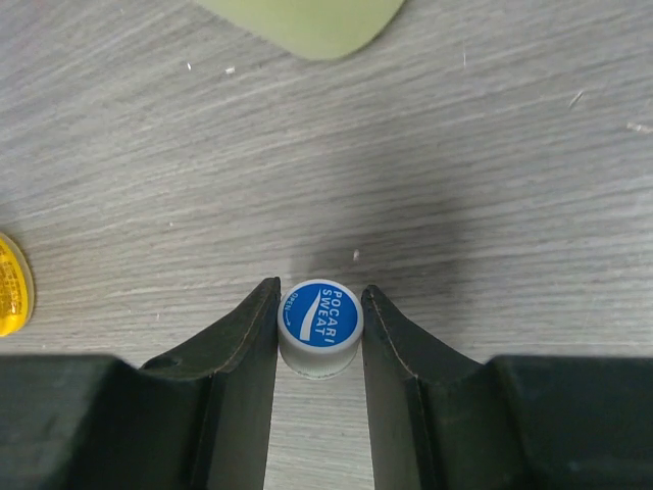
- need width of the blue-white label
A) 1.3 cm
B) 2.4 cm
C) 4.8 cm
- B
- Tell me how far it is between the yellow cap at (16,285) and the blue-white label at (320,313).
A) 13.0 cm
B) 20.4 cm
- B
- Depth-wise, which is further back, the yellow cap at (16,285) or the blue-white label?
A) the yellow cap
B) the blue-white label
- A
